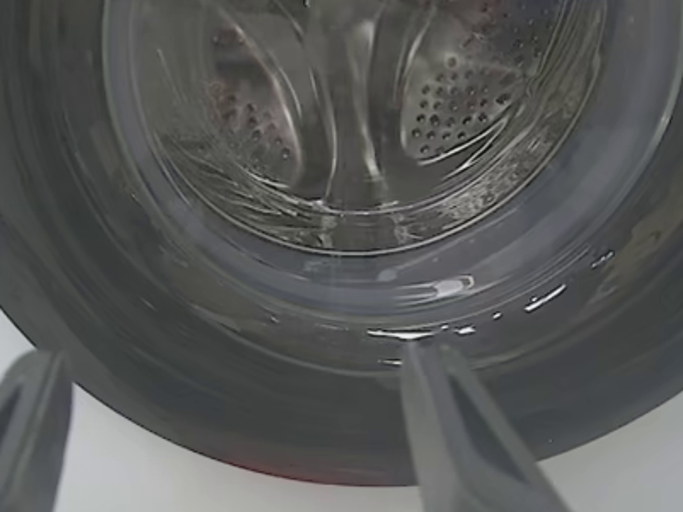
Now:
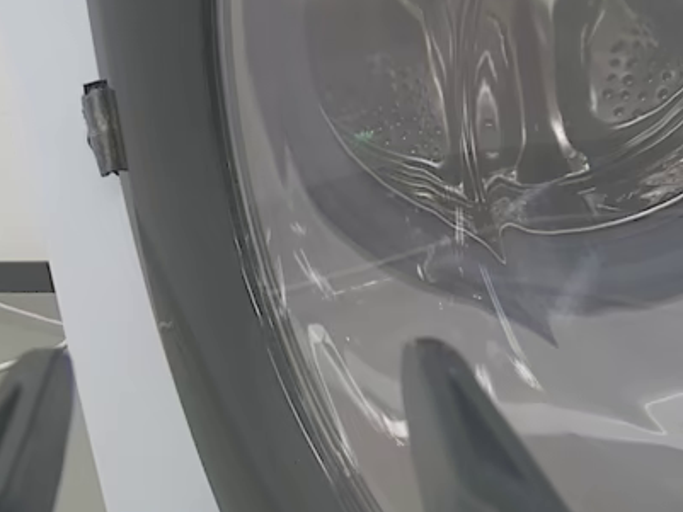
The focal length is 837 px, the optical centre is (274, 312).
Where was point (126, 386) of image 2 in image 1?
out of view
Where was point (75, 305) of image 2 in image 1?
out of view
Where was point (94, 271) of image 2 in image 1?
out of view
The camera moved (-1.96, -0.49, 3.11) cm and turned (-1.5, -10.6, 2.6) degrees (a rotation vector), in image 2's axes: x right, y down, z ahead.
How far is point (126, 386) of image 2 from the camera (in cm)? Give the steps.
In image 1: out of view, so can't triangulate
Depth ≈ 54.0 cm
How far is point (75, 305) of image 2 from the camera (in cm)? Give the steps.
In image 1: out of view, so can't triangulate
Depth ≈ 51.0 cm
